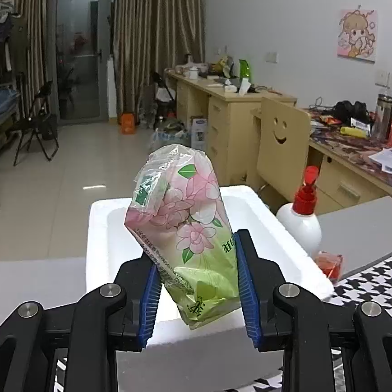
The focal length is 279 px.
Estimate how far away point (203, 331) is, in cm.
15.1
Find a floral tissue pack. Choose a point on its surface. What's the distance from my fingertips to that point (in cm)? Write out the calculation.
Where the fingertips would meet: at (197, 237), depth ~ 13.1 cm
Floral tissue pack: at (187, 226), depth ~ 10.1 cm
Ahead = object depth - fingertip depth = 10.1 - 13.1 = -3.0 cm
Right of the fingertips ~ -0.4 cm
Down from the fingertips ~ -1.2 cm
Straight-line distance = sqrt(ahead**2 + right**2 + down**2) = sqrt((-3.0)**2 + (-0.4)**2 + (-1.2)**2) = 3.3 cm
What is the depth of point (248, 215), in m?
0.288
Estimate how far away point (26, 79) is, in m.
2.945
